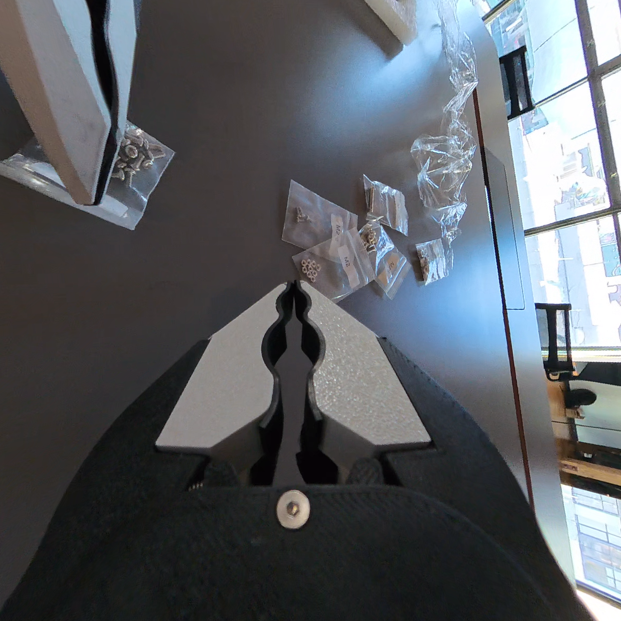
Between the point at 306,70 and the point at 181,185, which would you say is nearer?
the point at 181,185

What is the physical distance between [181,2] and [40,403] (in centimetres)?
20.3

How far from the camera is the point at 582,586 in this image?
2.72 metres

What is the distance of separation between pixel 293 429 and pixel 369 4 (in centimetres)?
37.5

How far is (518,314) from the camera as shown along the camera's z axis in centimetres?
47.1

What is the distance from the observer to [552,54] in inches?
112.13

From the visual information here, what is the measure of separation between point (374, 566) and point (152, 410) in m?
0.06

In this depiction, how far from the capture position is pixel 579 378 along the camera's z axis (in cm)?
260.4

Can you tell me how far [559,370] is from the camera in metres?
1.75

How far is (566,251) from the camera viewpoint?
283.5 cm

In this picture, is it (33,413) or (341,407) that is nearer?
(341,407)

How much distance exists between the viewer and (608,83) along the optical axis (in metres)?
2.58

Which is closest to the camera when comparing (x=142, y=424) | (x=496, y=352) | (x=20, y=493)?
(x=142, y=424)

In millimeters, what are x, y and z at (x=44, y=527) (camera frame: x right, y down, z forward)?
(-90, 73, 93)

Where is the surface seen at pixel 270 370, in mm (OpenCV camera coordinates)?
(-12, 18, 84)

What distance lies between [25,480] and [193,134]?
0.522ft

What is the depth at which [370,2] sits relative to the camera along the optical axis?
0.27 metres

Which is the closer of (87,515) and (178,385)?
(87,515)

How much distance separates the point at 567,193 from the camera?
280.2cm

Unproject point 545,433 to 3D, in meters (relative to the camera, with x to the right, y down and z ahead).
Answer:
(0.382, 0.202, 0.489)

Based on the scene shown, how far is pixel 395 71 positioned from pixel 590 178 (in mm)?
3525

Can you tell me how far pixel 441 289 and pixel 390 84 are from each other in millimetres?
208

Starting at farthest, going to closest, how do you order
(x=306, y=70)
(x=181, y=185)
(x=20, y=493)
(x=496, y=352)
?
(x=496, y=352) → (x=306, y=70) → (x=181, y=185) → (x=20, y=493)
